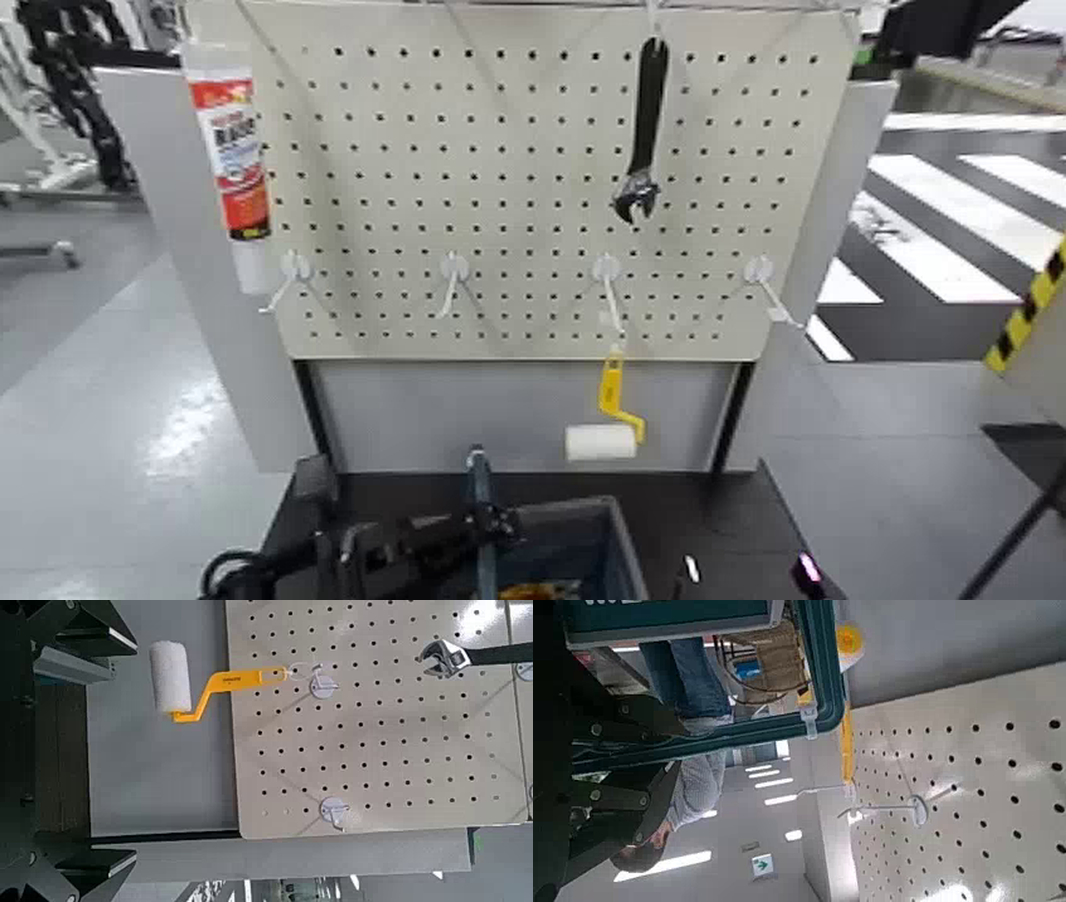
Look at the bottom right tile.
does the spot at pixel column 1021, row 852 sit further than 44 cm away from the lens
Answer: no
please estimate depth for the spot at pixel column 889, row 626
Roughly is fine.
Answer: 37 cm
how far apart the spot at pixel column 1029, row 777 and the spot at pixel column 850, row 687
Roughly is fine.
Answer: 35 cm
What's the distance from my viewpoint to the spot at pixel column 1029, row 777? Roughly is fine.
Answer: 20 cm
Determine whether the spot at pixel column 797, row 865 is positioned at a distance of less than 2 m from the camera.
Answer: no
